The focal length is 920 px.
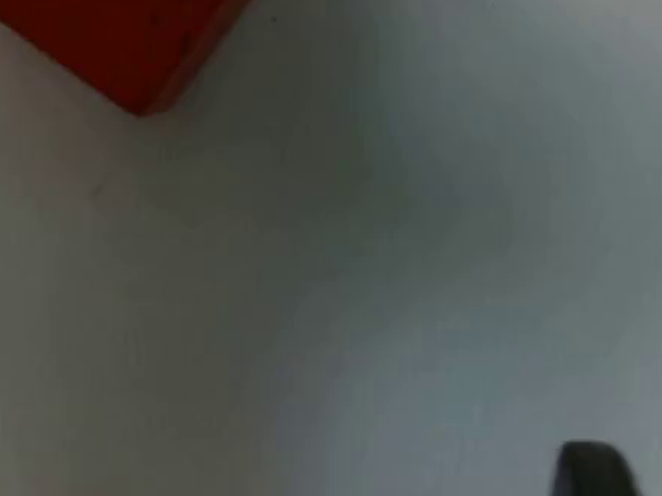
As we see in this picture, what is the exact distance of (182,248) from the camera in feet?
0.67

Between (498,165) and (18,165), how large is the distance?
0.10 m

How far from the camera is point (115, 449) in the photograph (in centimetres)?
20.9

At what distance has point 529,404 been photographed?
214 millimetres

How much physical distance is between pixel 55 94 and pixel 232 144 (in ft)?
0.12

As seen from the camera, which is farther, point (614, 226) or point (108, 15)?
point (614, 226)

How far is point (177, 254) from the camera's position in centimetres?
20.5

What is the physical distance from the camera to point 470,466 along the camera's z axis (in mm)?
215

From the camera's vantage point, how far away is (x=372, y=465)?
21.3cm

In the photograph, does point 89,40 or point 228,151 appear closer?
point 89,40

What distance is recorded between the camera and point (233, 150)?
203 mm

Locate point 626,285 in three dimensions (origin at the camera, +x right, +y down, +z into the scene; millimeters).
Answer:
(69, 9, 212)

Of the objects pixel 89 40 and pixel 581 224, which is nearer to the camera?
pixel 89 40

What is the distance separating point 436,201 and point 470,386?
0.04m

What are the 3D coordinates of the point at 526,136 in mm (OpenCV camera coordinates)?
(44, -25, 206)

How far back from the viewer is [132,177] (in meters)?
0.20

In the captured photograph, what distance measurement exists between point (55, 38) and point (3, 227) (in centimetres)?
6.3

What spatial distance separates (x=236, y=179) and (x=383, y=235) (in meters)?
0.04

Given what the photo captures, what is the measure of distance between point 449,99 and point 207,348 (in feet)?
0.26

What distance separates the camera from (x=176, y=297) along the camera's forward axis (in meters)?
0.21

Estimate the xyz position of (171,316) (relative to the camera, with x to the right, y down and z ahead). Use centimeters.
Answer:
(-3.5, 1.5, 20.6)
